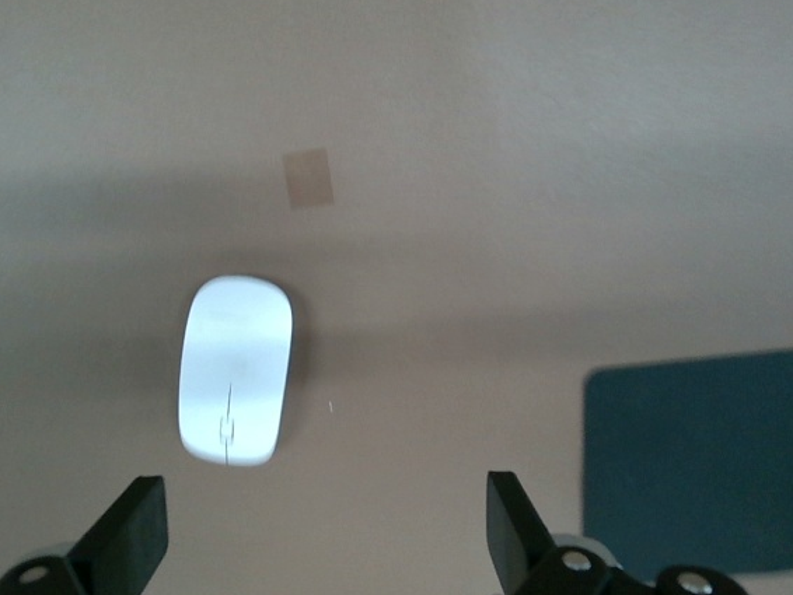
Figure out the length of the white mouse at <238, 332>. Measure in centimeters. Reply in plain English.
Best guess, 11.2 centimetres.
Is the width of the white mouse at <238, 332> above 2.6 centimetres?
yep
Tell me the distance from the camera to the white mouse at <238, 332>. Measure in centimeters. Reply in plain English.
30.1 centimetres or so.
